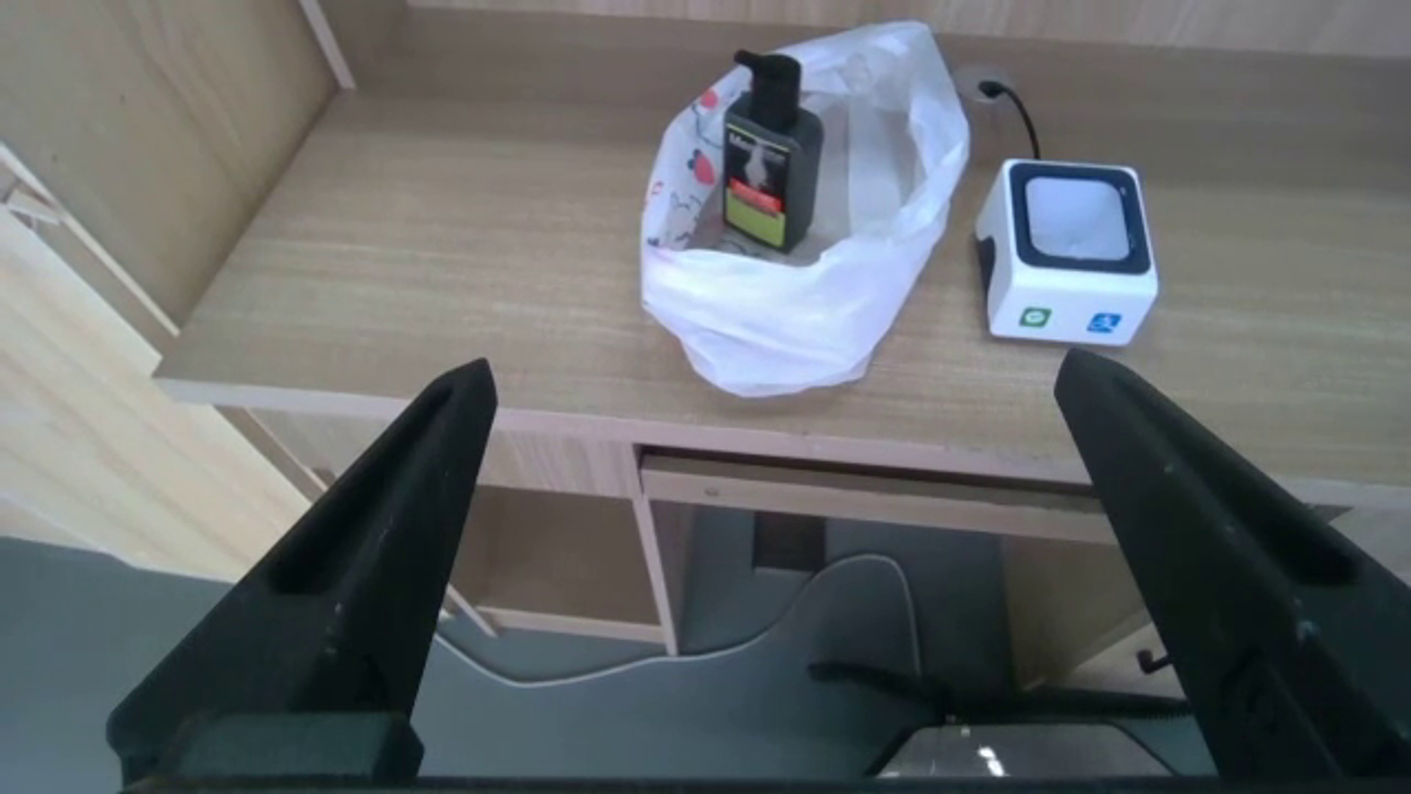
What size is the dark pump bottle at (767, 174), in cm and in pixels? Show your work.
Physical span ≈ 12.8 cm
Endpoints: (759, 240), (784, 57)
Span in the image = √((784 - 759)² + (240 - 57)²) = 185 px
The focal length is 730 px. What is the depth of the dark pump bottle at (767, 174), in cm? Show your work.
Depth = focal length · physical span / span in the image = 730 · 12.8 / 185 = 50.5 cm
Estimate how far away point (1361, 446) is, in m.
0.45
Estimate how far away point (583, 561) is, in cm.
101.4
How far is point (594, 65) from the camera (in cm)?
67.1
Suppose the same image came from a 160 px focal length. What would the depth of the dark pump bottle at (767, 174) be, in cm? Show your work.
Depth = focal length · physical span / span in the image = 160 · 12.8 / 185 = 11.1 cm
